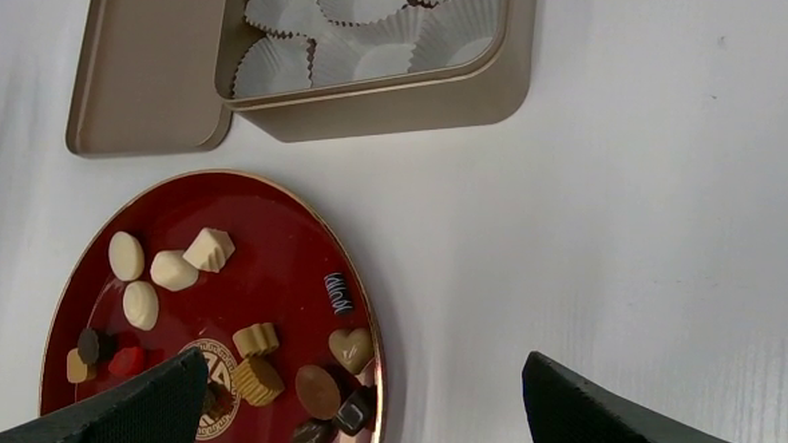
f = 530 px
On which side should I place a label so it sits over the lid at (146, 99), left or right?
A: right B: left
B
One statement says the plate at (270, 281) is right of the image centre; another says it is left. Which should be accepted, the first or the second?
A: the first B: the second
B
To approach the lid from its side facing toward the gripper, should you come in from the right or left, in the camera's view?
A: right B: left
A
